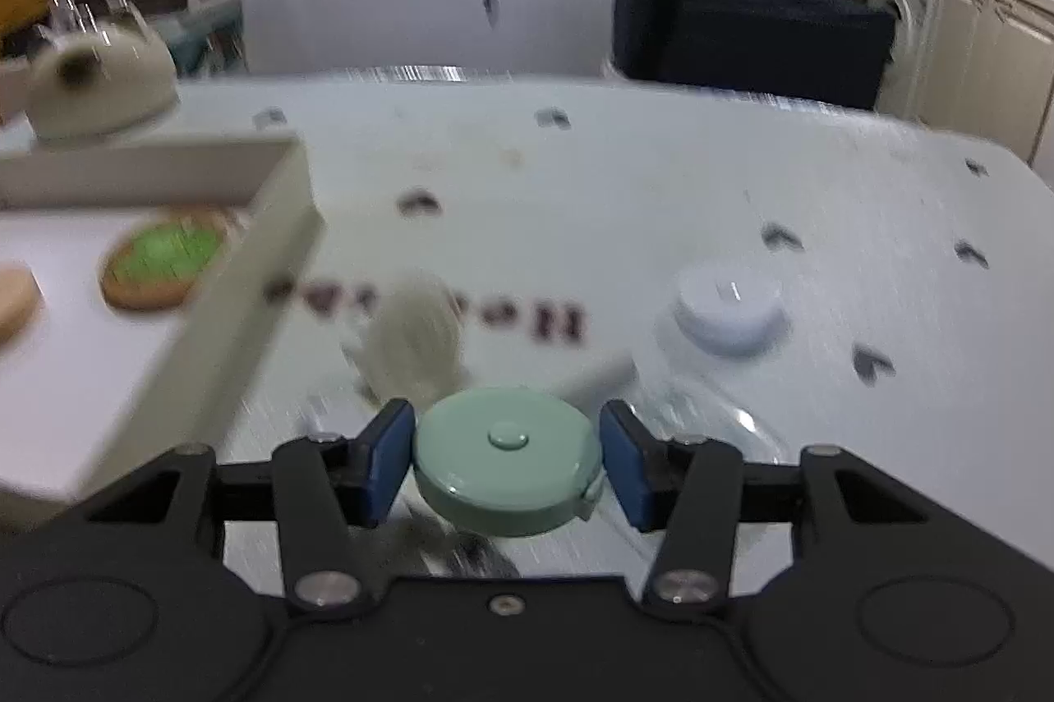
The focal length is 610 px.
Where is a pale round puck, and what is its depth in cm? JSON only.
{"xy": [729, 308], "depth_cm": 28.3}
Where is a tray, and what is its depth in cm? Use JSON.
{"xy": [251, 283], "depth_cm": 28.7}
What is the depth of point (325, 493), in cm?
7.6
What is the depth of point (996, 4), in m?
1.50
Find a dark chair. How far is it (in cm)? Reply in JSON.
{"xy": [745, 37], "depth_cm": 66.8}
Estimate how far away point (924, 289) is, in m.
0.32
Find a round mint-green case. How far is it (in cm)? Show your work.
Pixel: (505, 459)
Edge pixels: (414, 469), (601, 456)
Apparent span = √((601 - 414)² + (469 - 456)²) = 187 px
Real span ≈ 3.7 cm
Depth = focal length × real span / apparent span = 610 × 3.7 / 187 = 12.1 cm
